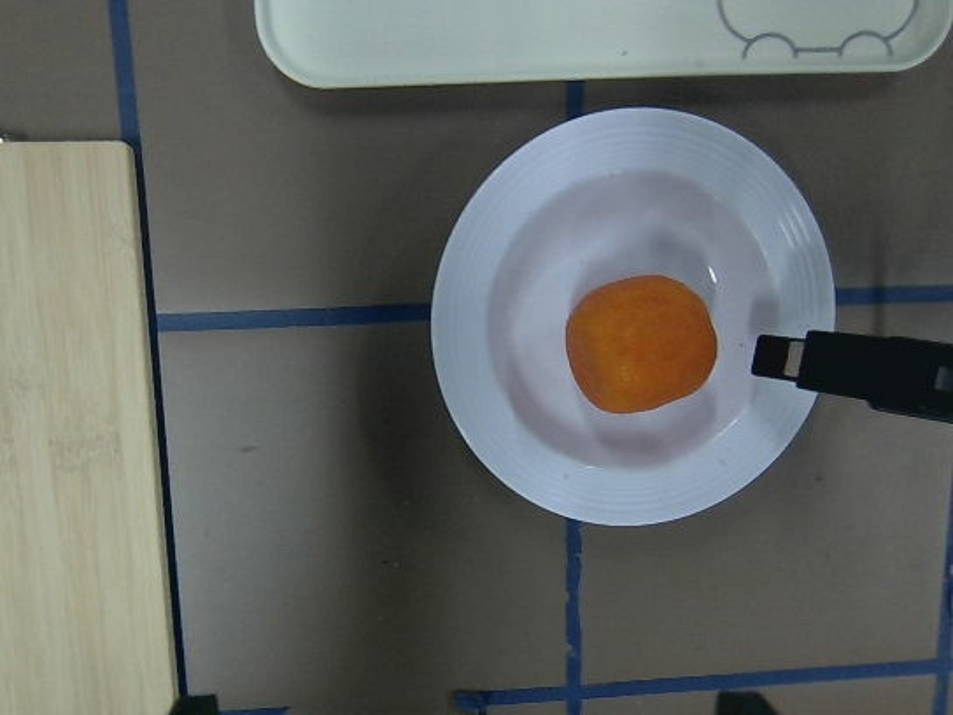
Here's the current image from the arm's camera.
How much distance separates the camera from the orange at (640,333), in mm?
The camera is 400 millimetres from the orange at (640,333).

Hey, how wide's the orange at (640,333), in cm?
7.2 centimetres wide.

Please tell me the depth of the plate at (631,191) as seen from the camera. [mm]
The depth is 437 millimetres.

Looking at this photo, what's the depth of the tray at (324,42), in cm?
42.7 centimetres from the camera.

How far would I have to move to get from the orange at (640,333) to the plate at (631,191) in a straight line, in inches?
Just about 3.5 inches.

